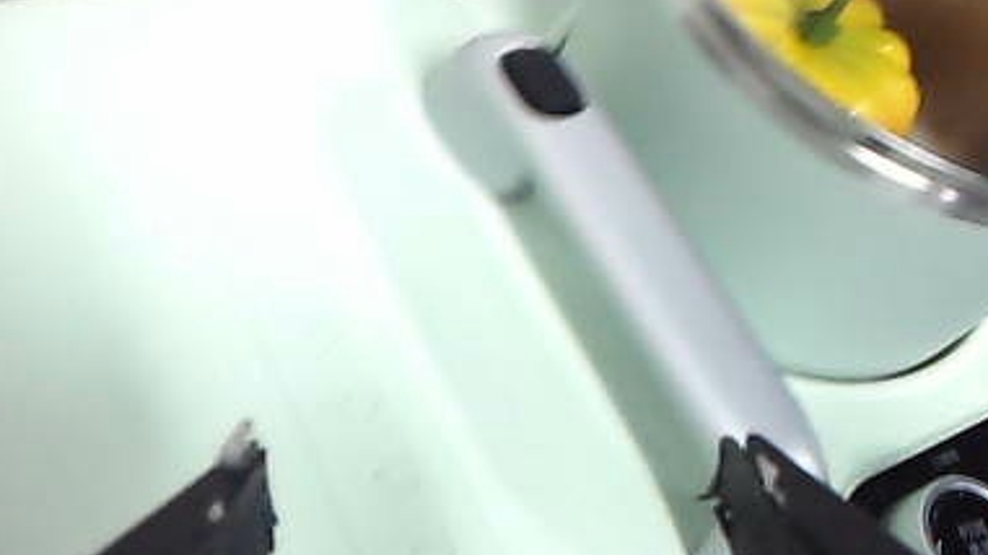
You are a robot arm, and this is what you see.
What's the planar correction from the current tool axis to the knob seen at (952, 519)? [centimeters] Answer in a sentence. The gripper should go 11.0 cm right and 10.6 cm down.
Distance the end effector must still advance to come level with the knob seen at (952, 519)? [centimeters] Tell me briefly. Around 14.0 cm to go.
